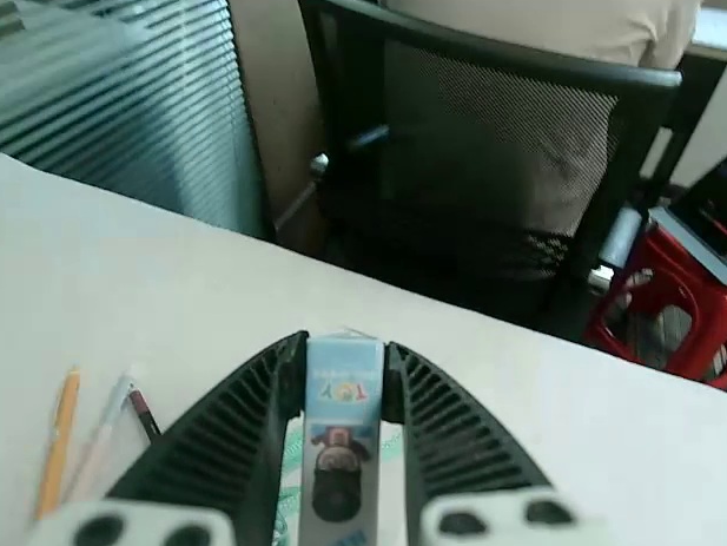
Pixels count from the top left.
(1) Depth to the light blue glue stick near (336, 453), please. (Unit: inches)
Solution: Roughly 5.0in from the viewpoint.
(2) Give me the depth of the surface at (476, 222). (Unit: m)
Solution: Somewhere near 0.803m.
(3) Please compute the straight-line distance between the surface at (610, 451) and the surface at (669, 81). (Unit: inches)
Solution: I'd say 14.1in.
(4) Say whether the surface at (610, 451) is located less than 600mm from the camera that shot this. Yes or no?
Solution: Yes.
